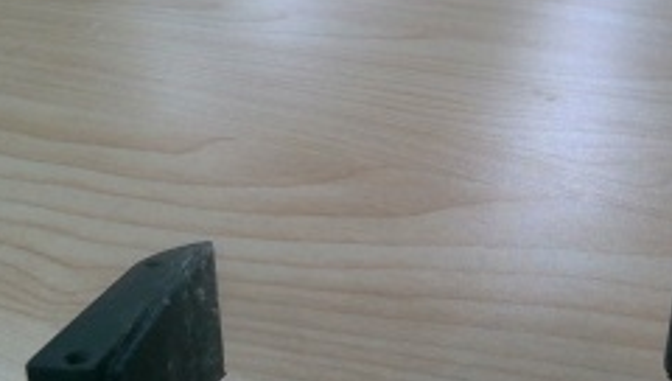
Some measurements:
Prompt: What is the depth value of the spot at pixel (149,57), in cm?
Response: 26.3 cm

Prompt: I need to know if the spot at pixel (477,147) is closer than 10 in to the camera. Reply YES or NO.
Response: YES

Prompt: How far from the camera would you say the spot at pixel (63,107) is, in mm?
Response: 236 mm

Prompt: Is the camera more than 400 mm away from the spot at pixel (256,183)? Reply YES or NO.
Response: NO

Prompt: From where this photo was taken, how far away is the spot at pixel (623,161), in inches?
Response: 7.6 in

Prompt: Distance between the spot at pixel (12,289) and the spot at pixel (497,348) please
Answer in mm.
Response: 126 mm

